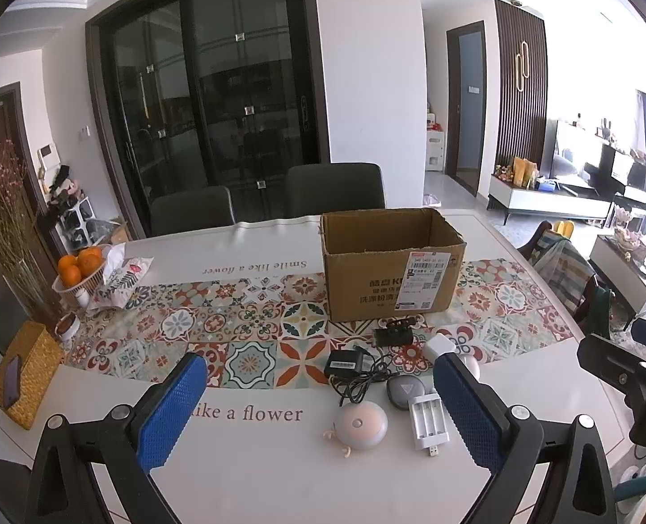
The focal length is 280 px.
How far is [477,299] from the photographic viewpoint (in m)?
0.514

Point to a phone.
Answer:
(12, 382)

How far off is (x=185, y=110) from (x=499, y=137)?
272.9 cm

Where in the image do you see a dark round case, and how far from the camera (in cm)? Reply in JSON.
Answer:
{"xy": [405, 391], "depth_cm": 34.4}

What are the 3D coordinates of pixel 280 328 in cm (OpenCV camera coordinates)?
(-8.0, 12.4, 50.0)

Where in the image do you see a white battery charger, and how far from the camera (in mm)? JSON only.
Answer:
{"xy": [428, 422], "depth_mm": 305}

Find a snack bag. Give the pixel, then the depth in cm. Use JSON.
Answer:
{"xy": [120, 277], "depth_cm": 58.7}

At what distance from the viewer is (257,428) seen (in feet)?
1.104

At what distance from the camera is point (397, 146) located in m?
1.530

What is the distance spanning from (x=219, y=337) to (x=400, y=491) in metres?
0.411

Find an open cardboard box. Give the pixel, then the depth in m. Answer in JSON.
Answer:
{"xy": [390, 268], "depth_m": 0.425}

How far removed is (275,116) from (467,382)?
173.9cm

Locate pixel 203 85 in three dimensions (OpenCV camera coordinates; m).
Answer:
(-0.739, -1.120, 1.340)

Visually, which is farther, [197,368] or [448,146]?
[448,146]

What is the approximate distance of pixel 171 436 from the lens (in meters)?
0.069

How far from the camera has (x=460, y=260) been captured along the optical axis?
0.422m

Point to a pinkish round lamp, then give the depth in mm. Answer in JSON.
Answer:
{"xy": [361, 426], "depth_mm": 303}

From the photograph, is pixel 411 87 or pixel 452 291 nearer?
pixel 452 291

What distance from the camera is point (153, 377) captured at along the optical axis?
40.7 centimetres

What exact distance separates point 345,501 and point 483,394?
0.304 m

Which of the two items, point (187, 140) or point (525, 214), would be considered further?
point (525, 214)

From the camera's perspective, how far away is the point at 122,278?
590mm

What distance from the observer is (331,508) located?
23.6 cm
